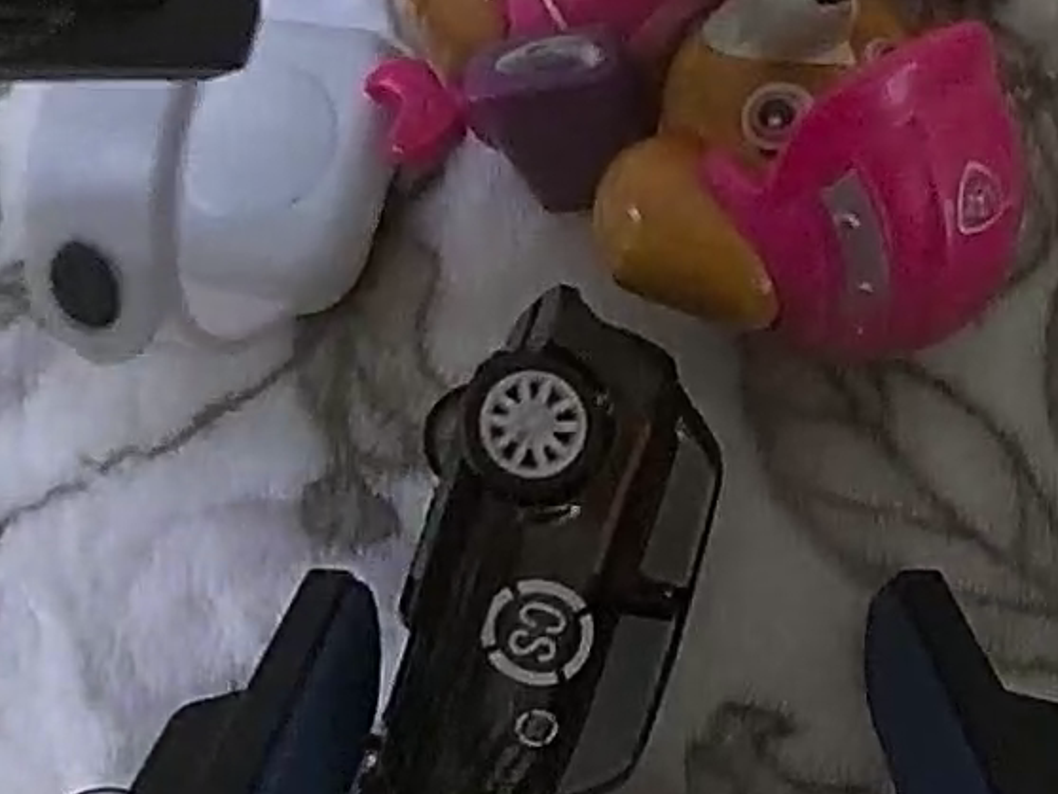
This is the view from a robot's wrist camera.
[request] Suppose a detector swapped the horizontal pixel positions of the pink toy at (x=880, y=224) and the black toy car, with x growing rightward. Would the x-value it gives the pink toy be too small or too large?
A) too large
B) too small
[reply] B
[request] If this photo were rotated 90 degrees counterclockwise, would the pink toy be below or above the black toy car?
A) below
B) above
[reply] B
